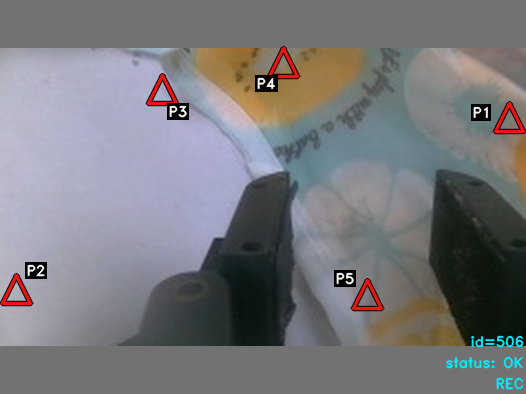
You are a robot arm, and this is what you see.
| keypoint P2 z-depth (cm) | 12.3 |
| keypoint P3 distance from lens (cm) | 12.8 |
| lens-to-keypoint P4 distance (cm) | 12.4 |
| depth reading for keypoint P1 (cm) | 10.6 |
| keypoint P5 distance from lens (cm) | 10.1 |
